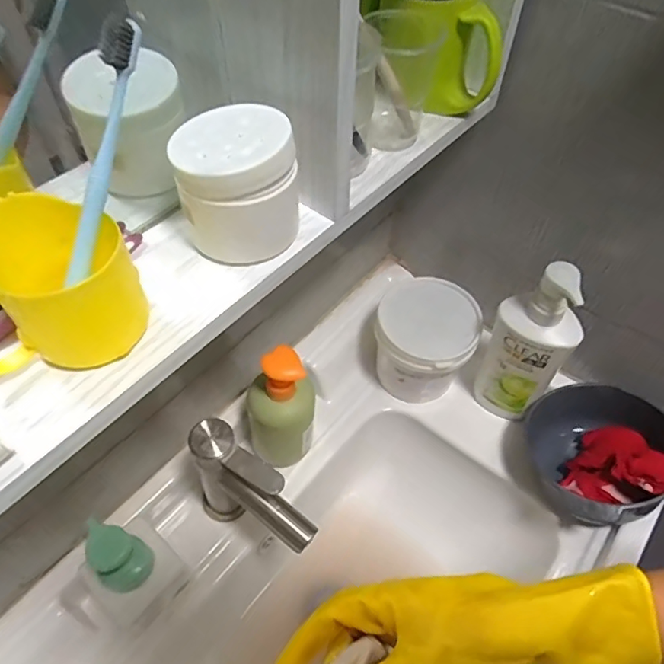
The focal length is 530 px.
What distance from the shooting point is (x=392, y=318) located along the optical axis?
0.62m

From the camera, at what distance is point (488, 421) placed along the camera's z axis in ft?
2.31

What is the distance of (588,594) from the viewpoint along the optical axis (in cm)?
34.0

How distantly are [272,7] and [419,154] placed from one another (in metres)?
0.19

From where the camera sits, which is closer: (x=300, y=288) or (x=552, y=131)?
(x=552, y=131)

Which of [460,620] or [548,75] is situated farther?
[548,75]

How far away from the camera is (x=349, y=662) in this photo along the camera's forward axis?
1.138 feet

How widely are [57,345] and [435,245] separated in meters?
0.53

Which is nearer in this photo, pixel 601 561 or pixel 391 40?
pixel 391 40

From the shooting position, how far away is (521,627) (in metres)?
0.34

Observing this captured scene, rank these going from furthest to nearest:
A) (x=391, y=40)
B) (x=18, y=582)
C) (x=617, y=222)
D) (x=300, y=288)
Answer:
(x=300, y=288)
(x=617, y=222)
(x=18, y=582)
(x=391, y=40)

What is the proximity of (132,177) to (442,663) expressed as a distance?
1.272 ft

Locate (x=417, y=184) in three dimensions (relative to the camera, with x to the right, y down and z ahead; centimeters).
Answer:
(10.7, -18.5, 66.4)

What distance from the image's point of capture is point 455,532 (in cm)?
68.6

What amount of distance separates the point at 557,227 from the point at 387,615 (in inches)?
18.28

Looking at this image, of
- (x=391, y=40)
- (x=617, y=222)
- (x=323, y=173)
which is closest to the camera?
(x=323, y=173)

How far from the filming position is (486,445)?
692 mm

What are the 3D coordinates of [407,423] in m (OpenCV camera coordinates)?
(0.101, 0.123, 0.707)

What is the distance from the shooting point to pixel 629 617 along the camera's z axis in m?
0.33

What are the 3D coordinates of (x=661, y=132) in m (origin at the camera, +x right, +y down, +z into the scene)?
(0.308, -0.186, 0.494)

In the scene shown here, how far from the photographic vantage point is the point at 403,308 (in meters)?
0.63

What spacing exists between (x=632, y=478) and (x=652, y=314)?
17.9 centimetres

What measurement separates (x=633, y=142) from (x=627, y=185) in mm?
47
